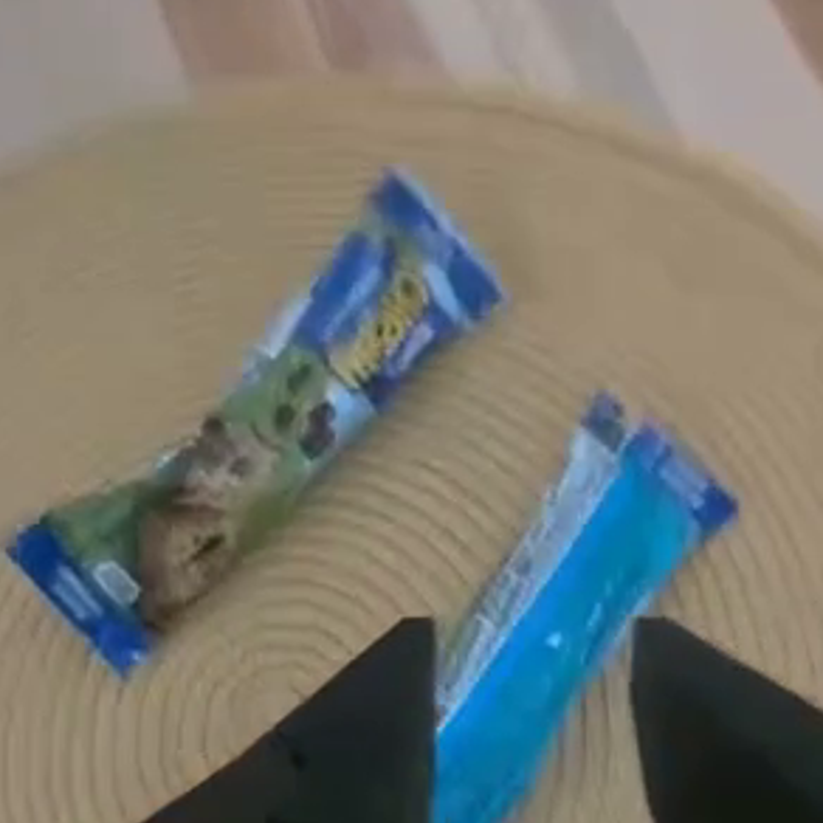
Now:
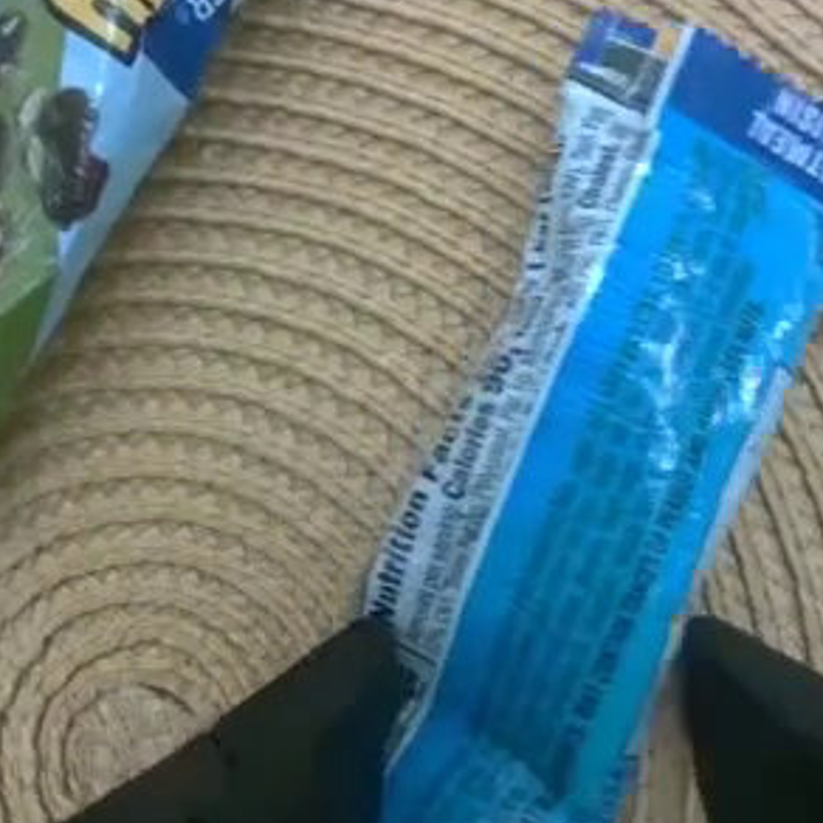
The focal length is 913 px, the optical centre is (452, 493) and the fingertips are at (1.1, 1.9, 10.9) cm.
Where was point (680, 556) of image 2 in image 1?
[593, 671]
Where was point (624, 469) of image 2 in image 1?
[576, 624]
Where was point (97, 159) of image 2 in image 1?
[331, 430]
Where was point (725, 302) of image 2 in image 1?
[637, 550]
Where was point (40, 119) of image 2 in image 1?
[311, 412]
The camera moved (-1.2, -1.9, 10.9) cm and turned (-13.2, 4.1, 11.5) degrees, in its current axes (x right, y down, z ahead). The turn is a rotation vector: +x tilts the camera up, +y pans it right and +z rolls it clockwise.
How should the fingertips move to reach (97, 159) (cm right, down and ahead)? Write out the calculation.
Same point in image 1: (331, 430)
Lens distortion: small
Corrected for the turn = (331, 430) rotated by (13.2, -4.1, -11.5) degrees = (225, 245)
Shift in x = 225 - 97 = 128 px
Pixels from centre = 225 - 452 = -227 px
Depth = (focal length * move right - pixels from centre * move ahead) / shift = (913 * (-1.2) - (-227) * 10.9) / 128 = (-1095.6 - (-2474.3)) / 128 = 1378.7 / 128 = 10.8 cm
Right of the camera = (x - centre x) * depth / focal length = (97 - 452) * 10.8 / 913 = -4.2 cm
Down from the camera = (y - centre y) * depth / focal length = (159 - 493) * 10.8 / 913 = -4.0 cm
Offset = (right, down, depth) - fingertips = (-4.2, -4.0, 10.8) - (1.1, 1.9, 10.9) = (-5.3, -5.9, -0.1) cm
Is that point where the fingertips would close? no
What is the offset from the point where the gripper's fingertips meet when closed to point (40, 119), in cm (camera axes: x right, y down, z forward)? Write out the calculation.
Same point in image 1: (311, 412)
Lens distortion: small
Corrected for the turn = (311, 412) rotated by (13.2, -4.1, -11.5) degrees = (199, 229)
Shift in x = 199 - 40 = 159 px
Pixels from centre = 199 - 452 = -253 px
Depth = (focal length * move right - pixels from centre * move ahead) / shift = (913 * (-1.2) - (-253) * 10.9) / 159 = (-1095.6 - (-2757.7)) / 159 = 1662.1 / 159 = 10.5 cm
Right of the camera = (x - centre x) * depth / focal length = (40 - 452) * 10.5 / 913 = -4.7 cm
Down from the camera = (y - centre y) * depth / focal length = (119 - 493) * 10.5 / 913 = -4.3 cm
Offset = (right, down, depth) - fingertips = (-4.7, -4.3, 10.5) - (1.1, 1.9, 10.9) = (-5.8, -6.2, -0.4) cm
Is that point where the fingertips would close? no
